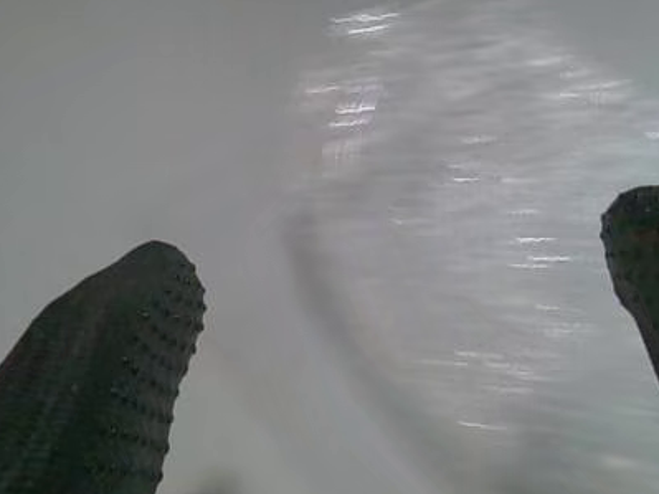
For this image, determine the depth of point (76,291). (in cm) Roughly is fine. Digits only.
8
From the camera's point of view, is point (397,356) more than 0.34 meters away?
No
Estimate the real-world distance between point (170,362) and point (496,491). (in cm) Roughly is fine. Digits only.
9
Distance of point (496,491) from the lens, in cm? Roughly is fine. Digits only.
14
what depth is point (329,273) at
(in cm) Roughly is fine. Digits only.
21
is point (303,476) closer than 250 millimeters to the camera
Yes
